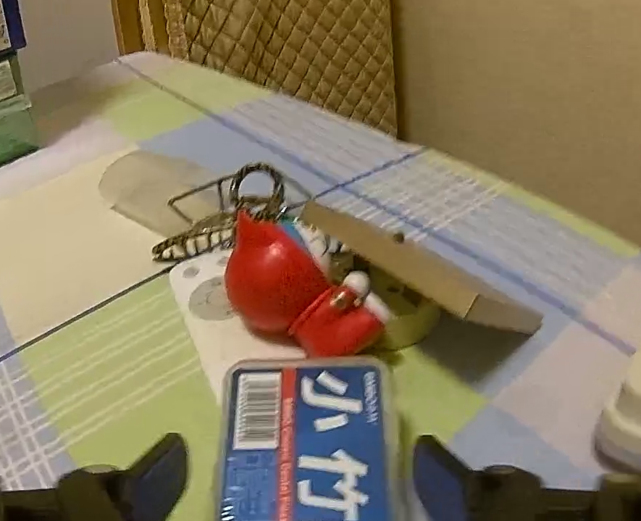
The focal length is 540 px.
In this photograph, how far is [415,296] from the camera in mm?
232

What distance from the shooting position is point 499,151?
35.22 inches

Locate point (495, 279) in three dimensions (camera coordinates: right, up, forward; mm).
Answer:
(93, -9, 277)

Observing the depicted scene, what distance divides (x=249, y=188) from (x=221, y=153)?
0.205 feet

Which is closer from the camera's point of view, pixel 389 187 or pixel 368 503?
pixel 368 503

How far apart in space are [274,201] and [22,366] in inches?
6.38

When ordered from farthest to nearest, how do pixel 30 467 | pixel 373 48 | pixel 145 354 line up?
1. pixel 373 48
2. pixel 145 354
3. pixel 30 467

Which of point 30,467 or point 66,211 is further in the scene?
point 66,211

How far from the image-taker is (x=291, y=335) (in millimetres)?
216

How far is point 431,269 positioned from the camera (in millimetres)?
196

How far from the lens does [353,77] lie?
0.845 meters

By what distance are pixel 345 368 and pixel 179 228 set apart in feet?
0.576

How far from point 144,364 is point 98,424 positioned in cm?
3.8

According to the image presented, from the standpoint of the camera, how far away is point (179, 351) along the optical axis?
0.792 ft

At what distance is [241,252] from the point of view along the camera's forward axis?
20.7cm

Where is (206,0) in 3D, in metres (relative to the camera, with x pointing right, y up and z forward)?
(-0.145, 0.342, 0.637)

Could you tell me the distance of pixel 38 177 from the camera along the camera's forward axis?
39.4 centimetres

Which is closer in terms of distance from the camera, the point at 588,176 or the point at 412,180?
the point at 412,180

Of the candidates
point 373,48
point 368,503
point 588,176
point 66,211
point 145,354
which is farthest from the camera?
point 373,48

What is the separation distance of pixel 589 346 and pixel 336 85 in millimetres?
682

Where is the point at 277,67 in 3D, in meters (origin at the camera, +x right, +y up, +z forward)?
(-0.060, 0.281, 0.749)

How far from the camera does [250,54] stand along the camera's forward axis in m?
0.701

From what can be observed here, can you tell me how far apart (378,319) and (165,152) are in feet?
0.896
